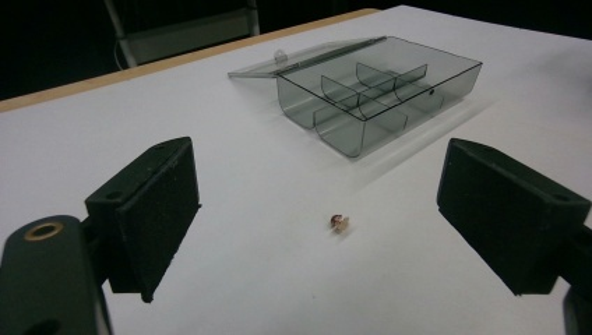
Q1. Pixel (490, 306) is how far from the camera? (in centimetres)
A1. It's roughly 17.1 centimetres from the lens.

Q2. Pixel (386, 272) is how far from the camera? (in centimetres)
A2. It's roughly 18.9 centimetres from the lens.

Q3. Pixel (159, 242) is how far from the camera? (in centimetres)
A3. It's roughly 7.8 centimetres from the lens.

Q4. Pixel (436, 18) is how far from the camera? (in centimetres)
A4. It's roughly 61.0 centimetres from the lens.

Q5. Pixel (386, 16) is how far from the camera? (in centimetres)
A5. It's roughly 63.8 centimetres from the lens.

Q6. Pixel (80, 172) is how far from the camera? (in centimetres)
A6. It's roughly 28.0 centimetres from the lens.

